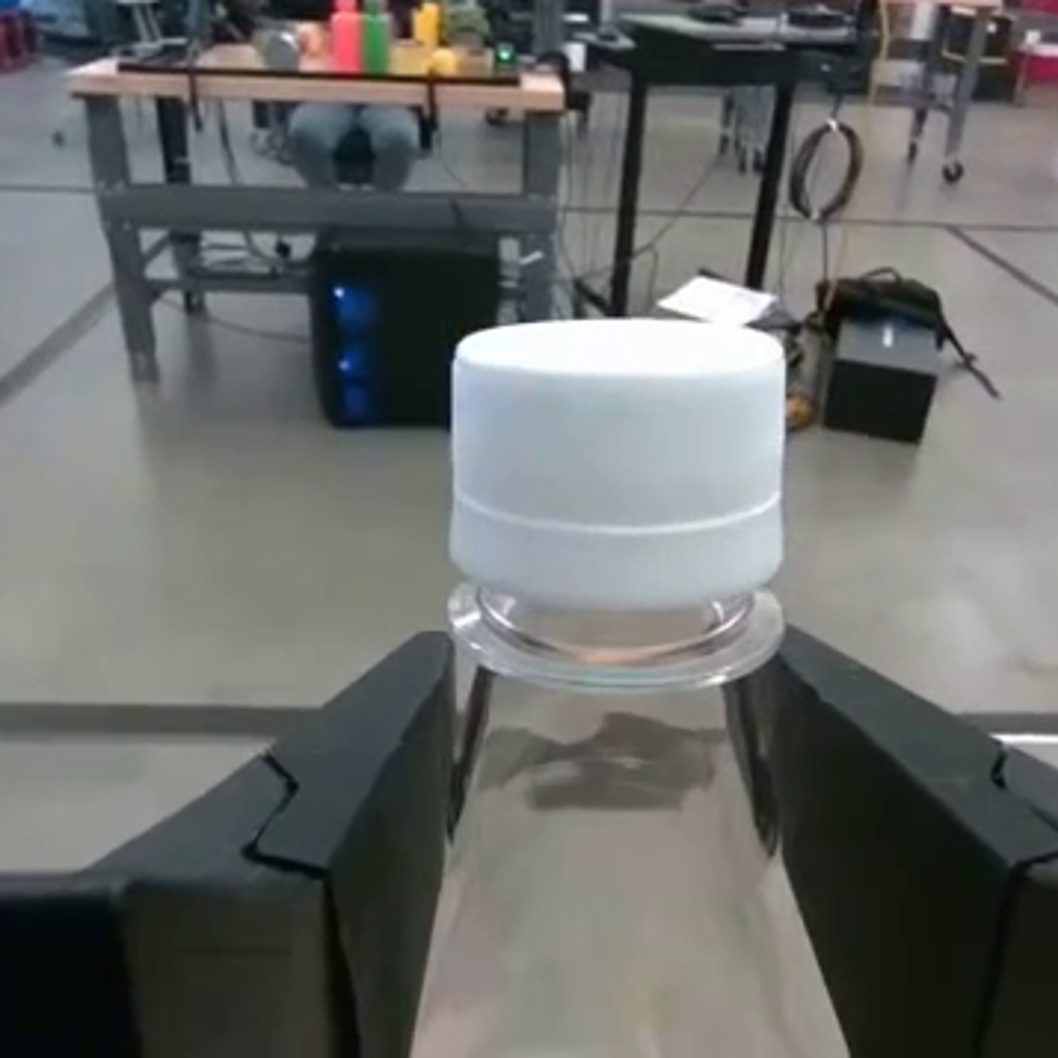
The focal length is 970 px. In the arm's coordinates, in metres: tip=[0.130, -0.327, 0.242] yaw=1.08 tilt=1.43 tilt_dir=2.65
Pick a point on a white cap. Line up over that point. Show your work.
White cap: pixel (614, 463)
Spot straight below the gripper: (624, 680)
Offset right in the image ~ -0.002 m
Offset up in the image ~ 0.001 m
Image right, in the arm's axes = (cos(yaw), sin(yaw)) = (cos(1.08), sin(1.08)) = (0.471, 0.882)
Image up, in the arm's axes = (-sin(yaw), cos(yaw)) = (-0.882, 0.471)
Move = offset right * image right + offset up * image up = -0.002 * (0.471, 0.882) + 0.001 * (-0.882, 0.471) = (-0.002, -0.001) m
Goal = tip + move = (0.130, -0.327) + (-0.002, -0.001) = (0.128, -0.328) m
Length of the move = sqrt((-0.002)**2 + (-0.001)**2) = 0.002 m
Already lined up (within 0.02 m)? 0.002 < 0.02, so yes
